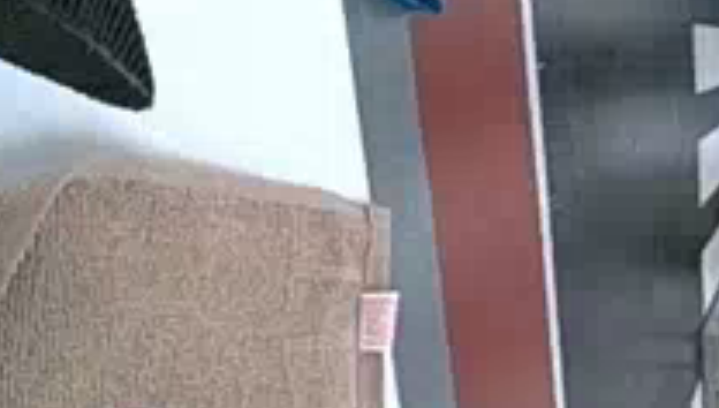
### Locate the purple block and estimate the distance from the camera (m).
I can't tell, because I don't see any purple block.

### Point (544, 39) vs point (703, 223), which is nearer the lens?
point (544, 39)

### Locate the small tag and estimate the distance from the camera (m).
(378, 323), 0.35 m

